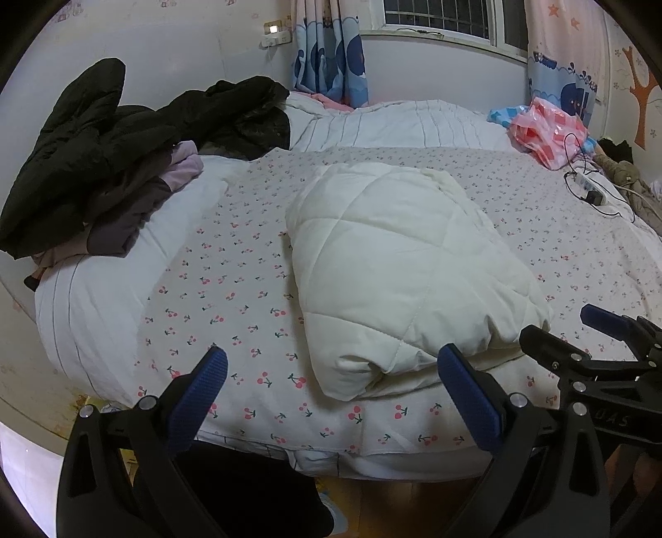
The z-distance from the camera to point (x=303, y=327) is 28 centimetres.
The image puts point (x=320, y=358) at a depth of 18 centimetres.
From the viewpoint of this photo, point (x=530, y=183) is 51 centimetres away.
